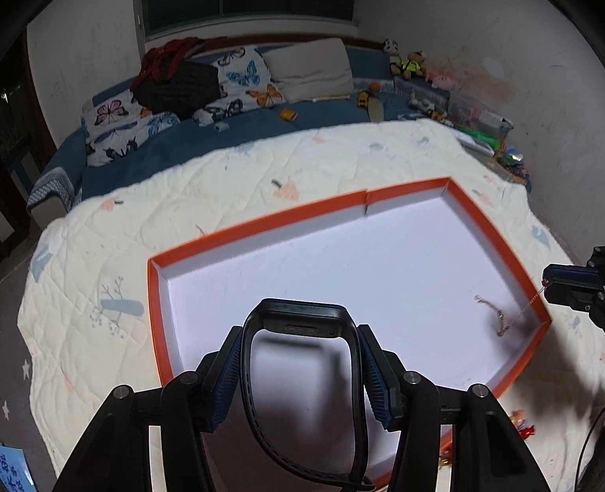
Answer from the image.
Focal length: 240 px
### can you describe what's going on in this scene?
a black gripper is holding a dark looped band over a shallow white tray with an orange rim, which sits on a pale quilted cover. part of another black gripper pokes in from the right, near a bit of string in the tray. behind it all there's a blue couch with cushions, some dark and red cloth, and a pile of toys by the wall.

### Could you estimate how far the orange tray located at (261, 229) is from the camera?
206 mm.

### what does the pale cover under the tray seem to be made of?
it looks like quilted fabric with some padding.

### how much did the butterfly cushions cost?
can't tell from the photo

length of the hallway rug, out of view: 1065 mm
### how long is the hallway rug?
1065 mm

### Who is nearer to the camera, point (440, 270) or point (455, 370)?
Point (455, 370).

